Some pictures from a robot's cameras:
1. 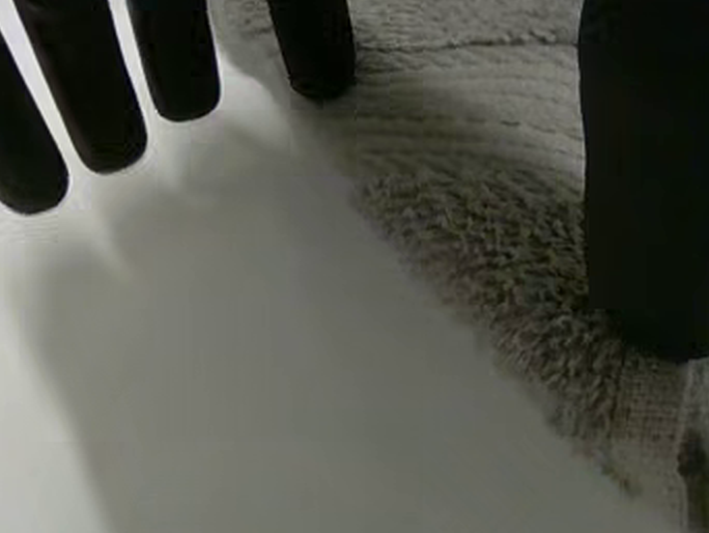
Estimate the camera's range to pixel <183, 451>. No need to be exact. 5 inches.
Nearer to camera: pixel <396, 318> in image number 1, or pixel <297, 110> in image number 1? Pixel <396, 318> in image number 1.
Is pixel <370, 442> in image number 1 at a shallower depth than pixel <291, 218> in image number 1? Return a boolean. True
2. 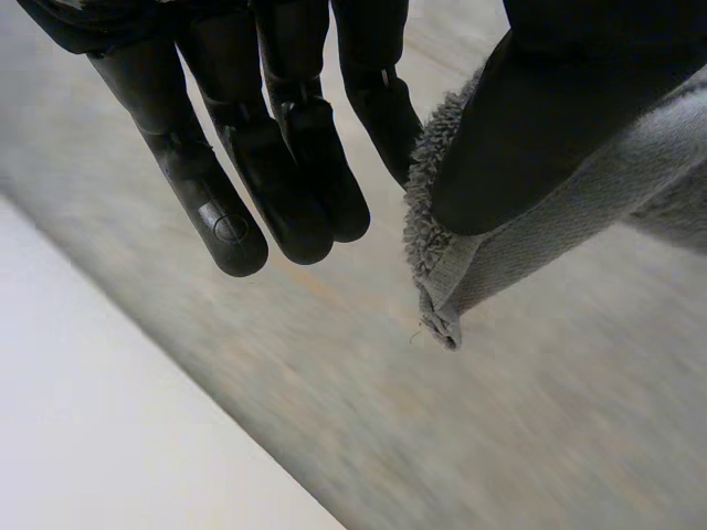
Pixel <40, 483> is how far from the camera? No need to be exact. 18 inches.
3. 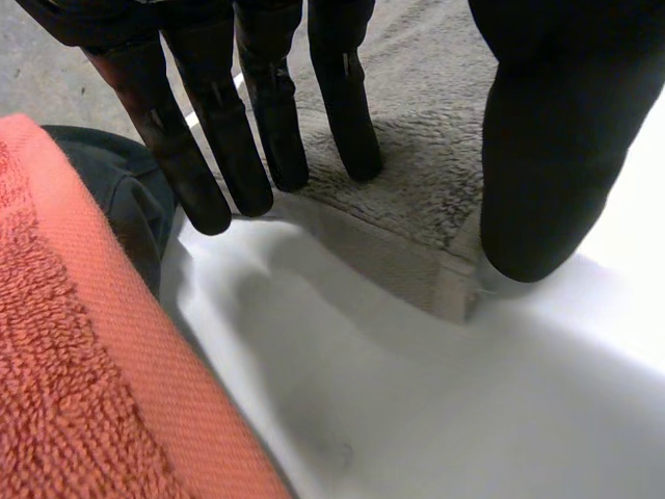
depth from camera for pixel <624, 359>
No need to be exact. 3 inches.
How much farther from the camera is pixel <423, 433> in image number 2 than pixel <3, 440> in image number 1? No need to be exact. 15 inches.
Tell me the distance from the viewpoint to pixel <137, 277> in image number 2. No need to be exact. 25 inches.
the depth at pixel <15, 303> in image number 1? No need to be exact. 7 inches.
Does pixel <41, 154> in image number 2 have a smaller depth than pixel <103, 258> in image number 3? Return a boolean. False
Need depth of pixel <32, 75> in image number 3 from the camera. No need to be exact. 19 inches.
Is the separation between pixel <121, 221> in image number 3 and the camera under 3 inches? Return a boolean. False
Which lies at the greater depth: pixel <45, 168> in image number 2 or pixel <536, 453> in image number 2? Pixel <45, 168> in image number 2.
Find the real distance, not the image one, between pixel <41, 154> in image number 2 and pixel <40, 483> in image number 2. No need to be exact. 20 inches.
